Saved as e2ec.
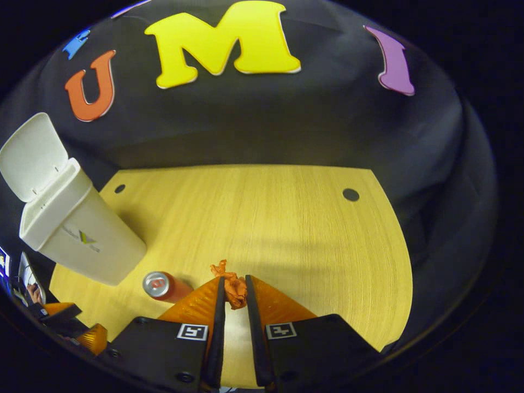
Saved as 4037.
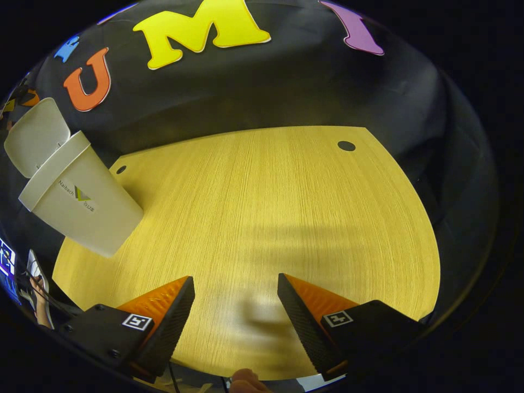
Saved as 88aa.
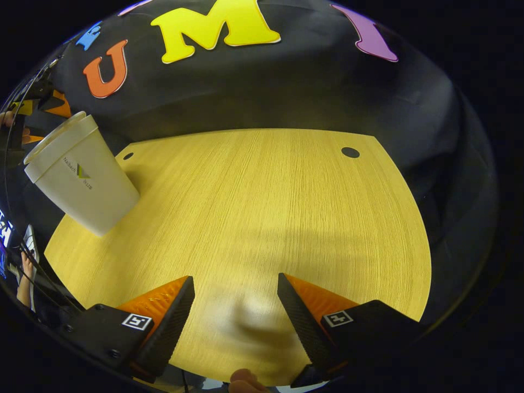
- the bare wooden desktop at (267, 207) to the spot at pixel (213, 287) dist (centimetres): 19.5
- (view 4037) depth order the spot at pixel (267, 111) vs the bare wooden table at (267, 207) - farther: spot at pixel (267, 111)
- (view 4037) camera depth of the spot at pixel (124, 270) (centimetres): 28.1
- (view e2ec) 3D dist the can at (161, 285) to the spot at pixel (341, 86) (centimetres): 59.7
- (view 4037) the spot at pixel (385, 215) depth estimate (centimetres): 30.4
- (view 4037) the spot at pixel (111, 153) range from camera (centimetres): 57.4
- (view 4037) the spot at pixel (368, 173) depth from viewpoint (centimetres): 38.3
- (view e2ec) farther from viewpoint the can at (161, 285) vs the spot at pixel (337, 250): spot at pixel (337, 250)
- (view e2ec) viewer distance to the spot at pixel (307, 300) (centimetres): 29.5
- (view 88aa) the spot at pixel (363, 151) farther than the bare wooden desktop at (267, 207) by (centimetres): 9.9
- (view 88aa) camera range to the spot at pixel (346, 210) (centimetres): 31.7
